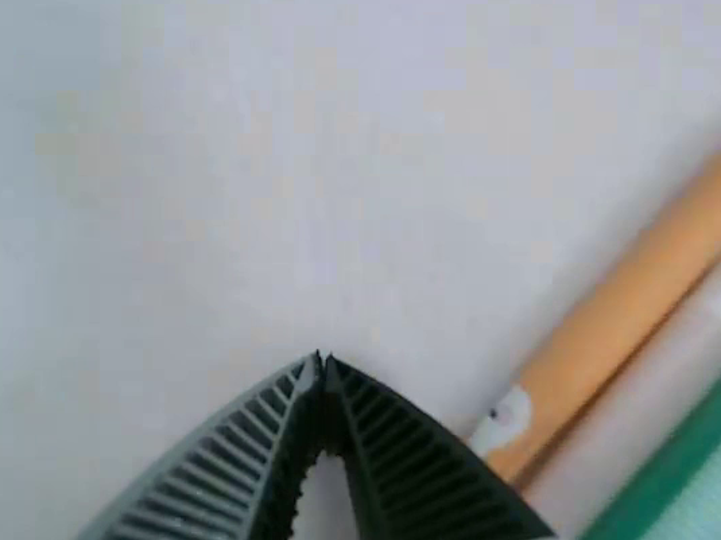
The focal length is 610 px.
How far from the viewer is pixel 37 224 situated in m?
0.16

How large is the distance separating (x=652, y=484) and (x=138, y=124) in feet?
0.46

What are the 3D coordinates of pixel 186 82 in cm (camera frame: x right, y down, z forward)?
(-4.3, -4.7, 15.2)

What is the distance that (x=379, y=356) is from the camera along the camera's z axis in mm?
136

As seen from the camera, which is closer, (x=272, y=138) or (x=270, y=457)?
(x=270, y=457)

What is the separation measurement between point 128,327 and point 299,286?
0.146ft

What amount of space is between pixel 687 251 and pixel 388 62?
76mm

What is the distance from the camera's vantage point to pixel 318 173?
14.3 centimetres

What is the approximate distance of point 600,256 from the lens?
0.13 m

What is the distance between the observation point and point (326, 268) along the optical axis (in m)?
0.14

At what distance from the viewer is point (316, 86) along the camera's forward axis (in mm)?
145

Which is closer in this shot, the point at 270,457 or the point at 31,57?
the point at 270,457

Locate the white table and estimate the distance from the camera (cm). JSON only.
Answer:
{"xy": [196, 142], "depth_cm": 15.0}

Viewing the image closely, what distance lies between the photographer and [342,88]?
0.470ft

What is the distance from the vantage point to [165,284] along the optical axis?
148 mm

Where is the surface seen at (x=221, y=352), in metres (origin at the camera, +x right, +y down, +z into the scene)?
(-0.033, 0.019, 0.144)

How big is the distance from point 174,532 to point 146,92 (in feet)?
0.36

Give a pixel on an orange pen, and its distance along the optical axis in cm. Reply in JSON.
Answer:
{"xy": [654, 283], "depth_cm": 12.1}
